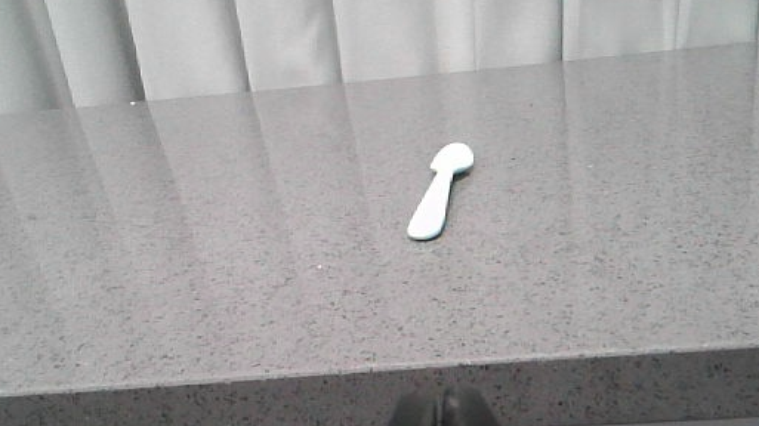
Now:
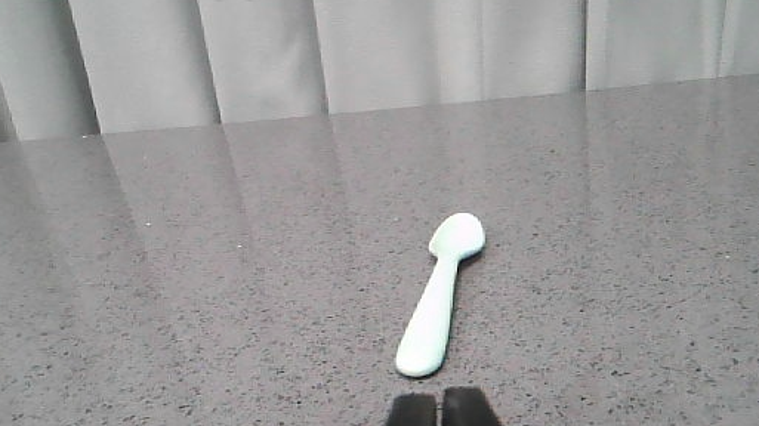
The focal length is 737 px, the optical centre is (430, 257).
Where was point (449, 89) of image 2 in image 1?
[446, 62]
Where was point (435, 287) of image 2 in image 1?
[435, 189]
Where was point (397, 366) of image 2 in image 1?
[409, 234]
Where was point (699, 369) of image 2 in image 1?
[619, 228]
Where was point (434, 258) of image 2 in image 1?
[434, 172]
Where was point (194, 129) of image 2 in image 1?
[227, 95]
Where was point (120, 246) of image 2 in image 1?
[186, 175]
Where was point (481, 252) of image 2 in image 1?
[470, 169]
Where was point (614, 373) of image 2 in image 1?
[561, 233]
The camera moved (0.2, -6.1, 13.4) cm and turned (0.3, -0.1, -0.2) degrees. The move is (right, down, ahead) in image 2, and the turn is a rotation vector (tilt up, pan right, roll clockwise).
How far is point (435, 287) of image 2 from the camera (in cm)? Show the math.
Match in image 1: (435, 189)
Lens distortion: small
With the camera's turn undone = (435, 189) rotated by (-0.3, 0.1, 0.2) degrees = (437, 193)
Disparity in y = 193 - 287 = -94 px
Pixels from centre = 193 - 257 = -64 px
Depth = (focal length * move down - pixels from centre * move ahead) / disparity = (737 * (-6.1) - (-64) * 13.4) / (-94) = (-4495.7 - (-857.6)) / (-94) = -3638.1 / (-94) = 38.7 cm
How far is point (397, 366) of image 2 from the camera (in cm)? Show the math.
Match in image 1: (409, 234)
Lens distortion: small
With the camera's turn undone = (409, 234) rotated by (-0.3, 0.1, 0.2) degrees = (410, 238)
Disparity in y = 238 - 366 = -128 px
Pixels from centre = 238 - 257 = -19 px
Depth = (focal length * move down - pixels from centre * move ahead) / disparity = (737 * (-6.1) - (-19) * 13.4) / (-128) = (-4495.7 - (-254.6)) / (-128) = -4241.1 / (-128) = 33.1 cm
